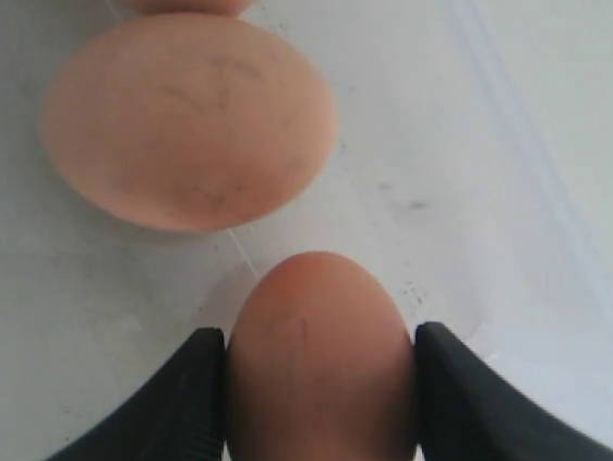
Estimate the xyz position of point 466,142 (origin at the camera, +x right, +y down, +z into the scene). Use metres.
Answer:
(0.052, -0.028, 0.173)

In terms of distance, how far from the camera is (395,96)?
0.16 metres

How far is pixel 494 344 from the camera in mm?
173

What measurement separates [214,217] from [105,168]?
2.1 cm

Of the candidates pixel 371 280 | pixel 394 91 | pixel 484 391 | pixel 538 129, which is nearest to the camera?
pixel 484 391

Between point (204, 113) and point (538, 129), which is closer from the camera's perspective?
point (204, 113)

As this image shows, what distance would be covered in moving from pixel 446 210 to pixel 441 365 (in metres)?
0.08

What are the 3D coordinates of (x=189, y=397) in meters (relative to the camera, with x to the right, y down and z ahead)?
(-0.020, 0.028, 0.091)

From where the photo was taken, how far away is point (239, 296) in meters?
0.14

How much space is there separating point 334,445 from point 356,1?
124mm

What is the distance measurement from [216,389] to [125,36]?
0.07m

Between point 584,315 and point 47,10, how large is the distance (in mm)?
188

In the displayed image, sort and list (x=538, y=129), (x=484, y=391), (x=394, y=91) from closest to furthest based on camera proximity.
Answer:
(x=484, y=391) → (x=394, y=91) → (x=538, y=129)

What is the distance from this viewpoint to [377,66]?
0.16 metres

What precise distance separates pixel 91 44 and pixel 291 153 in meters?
0.04

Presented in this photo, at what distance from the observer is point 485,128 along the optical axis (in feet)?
0.58

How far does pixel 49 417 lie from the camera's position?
122 millimetres

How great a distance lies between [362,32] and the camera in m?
0.16

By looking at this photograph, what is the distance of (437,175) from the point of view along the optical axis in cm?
16.8

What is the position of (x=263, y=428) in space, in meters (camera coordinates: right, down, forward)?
(-0.008, 0.035, 0.095)

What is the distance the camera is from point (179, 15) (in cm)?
9.8

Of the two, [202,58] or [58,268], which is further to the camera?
[58,268]
